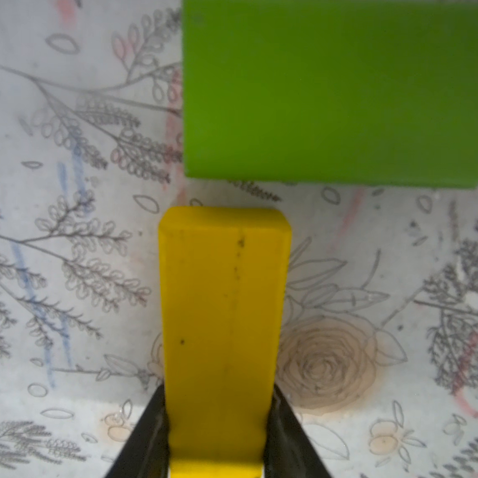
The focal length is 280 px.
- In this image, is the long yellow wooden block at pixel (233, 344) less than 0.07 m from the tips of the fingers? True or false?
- True.
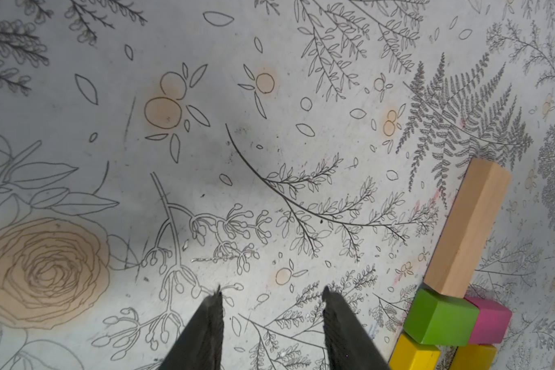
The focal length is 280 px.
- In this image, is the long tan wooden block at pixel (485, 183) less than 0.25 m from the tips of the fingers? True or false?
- True.
